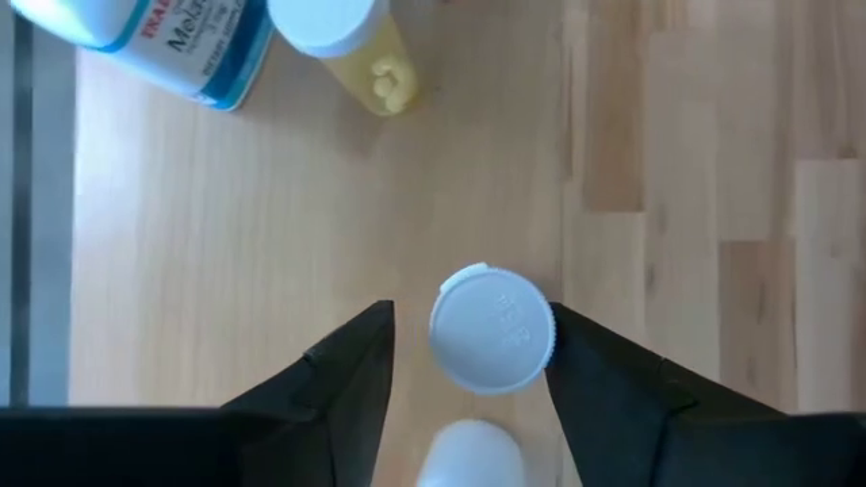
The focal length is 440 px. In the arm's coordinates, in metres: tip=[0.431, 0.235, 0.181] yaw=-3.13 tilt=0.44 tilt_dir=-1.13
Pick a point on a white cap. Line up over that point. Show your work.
White cap: at (493, 329)
Spot straight below the gripper: (476, 323)
Error right in the picture: about 0.006 m
Error up in the picture: about 0.002 m
Picture right, in the arm's axes = (cos(yaw), sin(yaw)) = (cos(-3.13), sin(-3.13)) = (-1.000, -0.012)
Picture up, in the arm's axes = (-sin(yaw), cos(yaw)) = (0.012, -1.000)
Move = error right * picture right + error up * picture up = 0.006 * (-1.000, -0.012) + 0.002 * (0.012, -1.000) = (-0.006, -0.002) m
Goal = tip + move = (0.431, 0.235) + (-0.006, -0.002) = (0.425, 0.233) m
Distance to move = sqrt((-0.006)^2 + (-0.002)^2) = 0.006 m
Lined up to begin with (within 0.02 m)? 0.006 < 0.02, so yes
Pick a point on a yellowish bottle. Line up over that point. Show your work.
Yellowish bottle: at (355, 54)
Spot straight below the gripper: (476, 323)
Error right in the picture: about -0.048 m
Error up in the picture: about 0.094 m
Picture right, in the arm's axes = (cos(yaw), sin(yaw)) = (cos(-3.13), sin(-3.13)) = (-1.000, -0.012)
Picture up, in the arm's axes = (-sin(yaw), cos(yaw)) = (0.012, -1.000)
Move = error right * picture right + error up * picture up = -0.048 * (-1.000, -0.012) + 0.094 * (0.012, -1.000) = (0.049, -0.093) m
Goal = tip + move = (0.431, 0.235) + (0.049, -0.093) = (0.480, 0.142) m
Distance to move = sqrt(0.049^2 + (-0.093)^2) = 0.105 m
Lined up to begin with (within 0.02 m)? 0.105 >= 0.02, so no
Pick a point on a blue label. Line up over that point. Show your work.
Blue label: at (161, 39)
Spot straight below the gripper: (476, 323)
Error right in the picture: about -0.093 m
Error up in the picture: about 0.083 m
Picture right, in the arm's axes = (cos(yaw), sin(yaw)) = (cos(-3.13), sin(-3.13)) = (-1.000, -0.012)
Picture up, in the arm's axes = (-sin(yaw), cos(yaw)) = (0.012, -1.000)
Move = error right * picture right + error up * picture up = -0.093 * (-1.000, -0.012) + 0.083 * (0.012, -1.000) = (0.094, -0.082) m
Goal = tip + move = (0.431, 0.235) + (0.094, -0.082) = (0.525, 0.153) m
Distance to move = sqrt(0.094^2 + (-0.082)^2) = 0.125 m
Lined up to begin with (within 0.02 m)? 0.125 >= 0.02, so no
